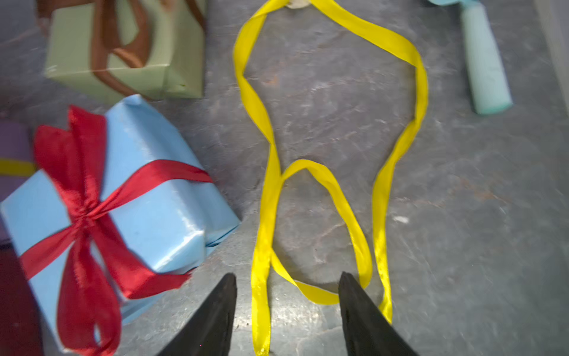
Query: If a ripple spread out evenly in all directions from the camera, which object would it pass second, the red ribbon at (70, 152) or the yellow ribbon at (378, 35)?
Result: The yellow ribbon.
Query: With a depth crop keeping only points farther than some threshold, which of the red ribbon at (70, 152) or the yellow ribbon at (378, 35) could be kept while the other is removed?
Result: The yellow ribbon.
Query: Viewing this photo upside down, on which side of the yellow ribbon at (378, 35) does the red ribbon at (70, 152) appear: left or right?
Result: Right.
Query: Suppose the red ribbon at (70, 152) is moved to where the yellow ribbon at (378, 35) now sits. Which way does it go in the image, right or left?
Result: Right.
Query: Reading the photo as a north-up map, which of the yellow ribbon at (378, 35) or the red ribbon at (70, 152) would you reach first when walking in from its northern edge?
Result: The yellow ribbon.
